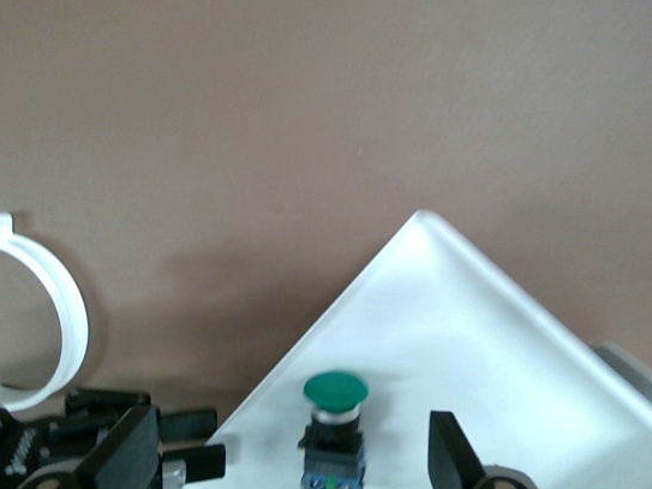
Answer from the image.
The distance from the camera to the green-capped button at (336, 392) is 28.6 centimetres.
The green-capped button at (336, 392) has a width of 3.9 centimetres.
